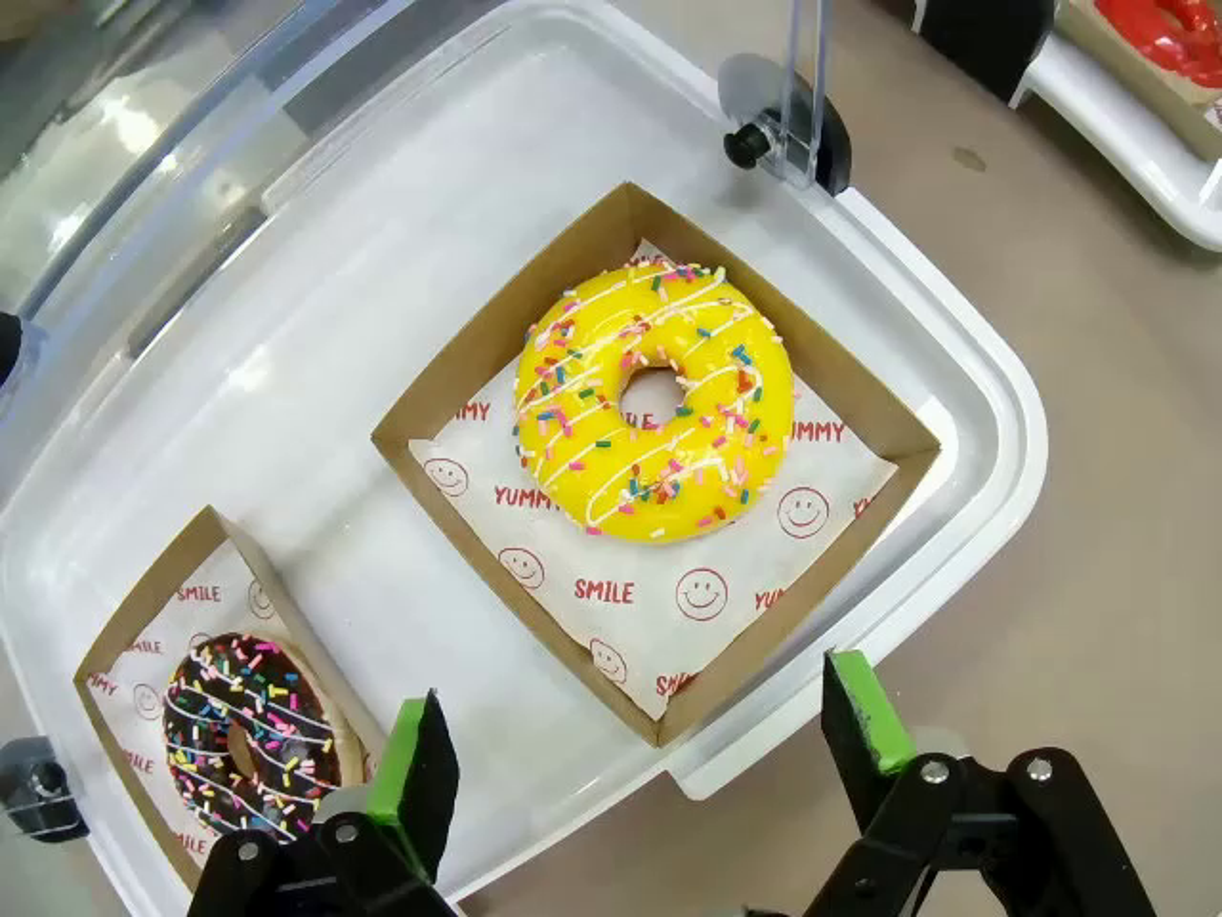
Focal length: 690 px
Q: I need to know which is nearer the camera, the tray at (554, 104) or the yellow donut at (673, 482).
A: the yellow donut
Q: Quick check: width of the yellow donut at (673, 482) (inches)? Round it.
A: 3 in
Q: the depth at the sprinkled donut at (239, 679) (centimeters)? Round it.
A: 22 cm
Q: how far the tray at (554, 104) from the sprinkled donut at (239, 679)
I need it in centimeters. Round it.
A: 27 cm
